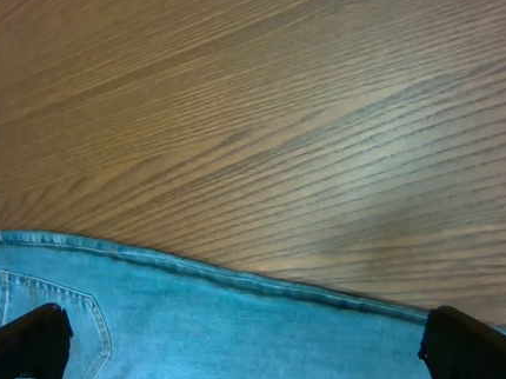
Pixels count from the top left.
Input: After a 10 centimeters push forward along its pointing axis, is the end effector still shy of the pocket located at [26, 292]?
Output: Yes.
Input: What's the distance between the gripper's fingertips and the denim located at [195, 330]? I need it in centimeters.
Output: 28.4 centimeters.
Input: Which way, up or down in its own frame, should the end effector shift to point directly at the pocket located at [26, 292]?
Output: Down.
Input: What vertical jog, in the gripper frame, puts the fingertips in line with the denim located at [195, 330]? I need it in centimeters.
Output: Down: 20.0 centimeters.
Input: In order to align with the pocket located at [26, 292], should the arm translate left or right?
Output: Left.
